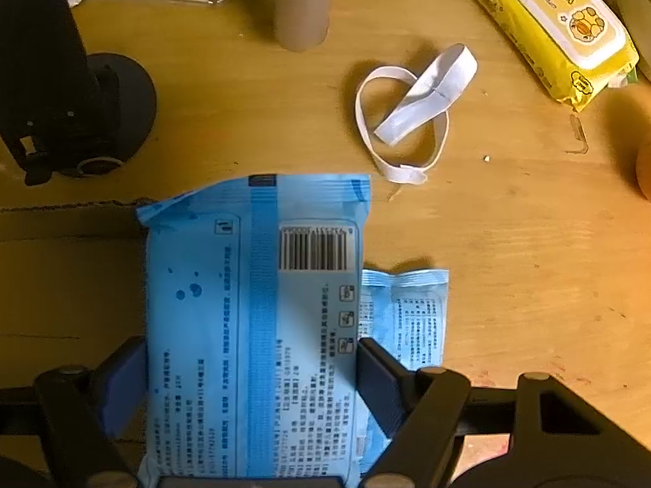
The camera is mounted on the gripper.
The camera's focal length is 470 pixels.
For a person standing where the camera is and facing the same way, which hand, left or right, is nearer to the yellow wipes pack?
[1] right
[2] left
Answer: 1
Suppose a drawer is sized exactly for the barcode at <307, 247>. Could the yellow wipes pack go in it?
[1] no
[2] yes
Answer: 1
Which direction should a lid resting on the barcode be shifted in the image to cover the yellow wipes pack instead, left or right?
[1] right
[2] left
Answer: 1
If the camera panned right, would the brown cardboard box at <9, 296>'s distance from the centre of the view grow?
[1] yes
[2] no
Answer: 1
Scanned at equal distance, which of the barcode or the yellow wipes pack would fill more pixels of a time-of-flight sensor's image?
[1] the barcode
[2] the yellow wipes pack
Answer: 2
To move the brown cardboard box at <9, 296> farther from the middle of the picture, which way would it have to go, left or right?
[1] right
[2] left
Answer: 2
